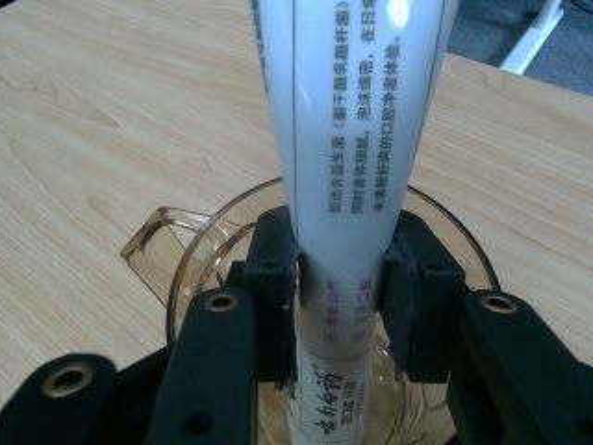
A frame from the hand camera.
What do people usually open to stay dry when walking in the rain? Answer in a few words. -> An umbrella
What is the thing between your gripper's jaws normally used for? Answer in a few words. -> Brushing teeth
Camera-to-point (108, 80) range (centimetres)? No need to be exact. -> 32 centimeters
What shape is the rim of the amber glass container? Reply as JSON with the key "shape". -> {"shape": "circle"}
is the camera less than 4 centimeters away from point (412, 240)
(yes/no) -> no
I want the one farther from the camera, point (136, 97) or point (360, 62). -> point (136, 97)
i need the depth for the white toothpaste tube at (349, 139)
(in centimetres) No need to be exact. -> 7 centimeters
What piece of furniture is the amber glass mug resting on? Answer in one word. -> Table
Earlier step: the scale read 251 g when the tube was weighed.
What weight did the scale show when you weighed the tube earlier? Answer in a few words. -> 251 g
